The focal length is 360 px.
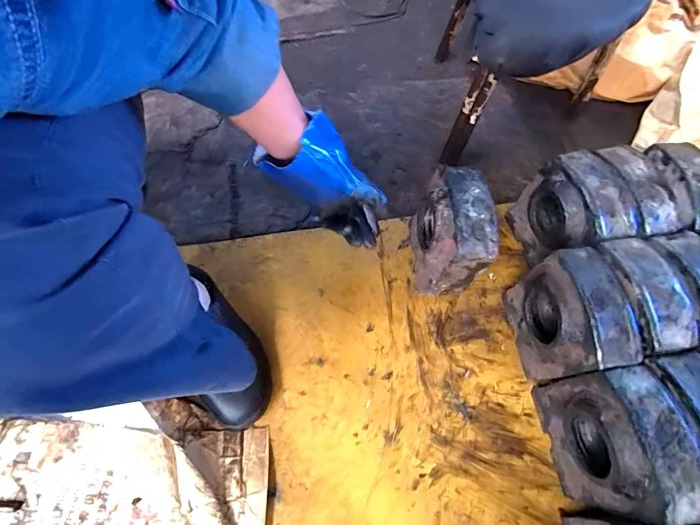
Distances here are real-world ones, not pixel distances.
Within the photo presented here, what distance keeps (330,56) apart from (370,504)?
0.918 metres

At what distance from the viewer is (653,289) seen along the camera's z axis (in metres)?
0.453

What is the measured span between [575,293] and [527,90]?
1.960 ft

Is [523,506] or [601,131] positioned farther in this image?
[601,131]

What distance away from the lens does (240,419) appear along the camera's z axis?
1.695 ft

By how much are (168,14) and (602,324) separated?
0.518m

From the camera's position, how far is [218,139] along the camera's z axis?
0.770 metres

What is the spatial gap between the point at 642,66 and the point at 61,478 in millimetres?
1240

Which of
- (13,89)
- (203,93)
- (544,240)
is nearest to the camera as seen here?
(13,89)

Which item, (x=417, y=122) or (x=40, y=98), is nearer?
(x=40, y=98)

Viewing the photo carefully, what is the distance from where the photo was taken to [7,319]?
0.476 ft

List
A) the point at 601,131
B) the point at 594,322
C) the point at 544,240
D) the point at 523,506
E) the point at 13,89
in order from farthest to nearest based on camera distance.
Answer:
the point at 601,131, the point at 544,240, the point at 523,506, the point at 594,322, the point at 13,89

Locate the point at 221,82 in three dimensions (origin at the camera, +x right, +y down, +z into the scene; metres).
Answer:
(-0.119, -0.166, 0.337)

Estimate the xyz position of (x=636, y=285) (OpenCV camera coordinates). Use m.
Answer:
(0.355, 0.028, 0.452)

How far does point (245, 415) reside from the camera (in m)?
0.518

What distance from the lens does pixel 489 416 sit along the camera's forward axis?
0.557 metres

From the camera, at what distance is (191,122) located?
0.784 m

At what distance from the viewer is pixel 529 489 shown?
0.518 m

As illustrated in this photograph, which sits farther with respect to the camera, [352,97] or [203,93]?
[352,97]

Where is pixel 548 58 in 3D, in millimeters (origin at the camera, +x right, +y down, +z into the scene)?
(286, -294, 527)

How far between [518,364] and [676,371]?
7.91 inches

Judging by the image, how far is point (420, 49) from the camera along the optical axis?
35.04 inches

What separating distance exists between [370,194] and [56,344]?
41.0cm
